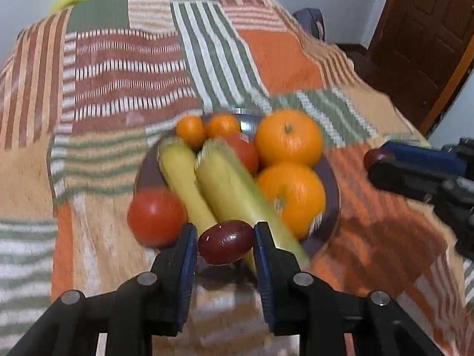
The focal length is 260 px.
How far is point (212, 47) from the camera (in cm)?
38.8
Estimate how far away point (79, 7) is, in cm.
35.5
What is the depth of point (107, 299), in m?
0.070
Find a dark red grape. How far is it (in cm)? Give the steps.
Pixel: (226, 242)
Opposite edges: (222, 222), (230, 264)
Apparent size = sqrt((230 - 222)^2 + (264 - 222)^2) = 43 px
True size ≈ 2.0 cm
Depth = focal length * true size / apparent size = 260 * 2.0 / 43 = 12.1 cm
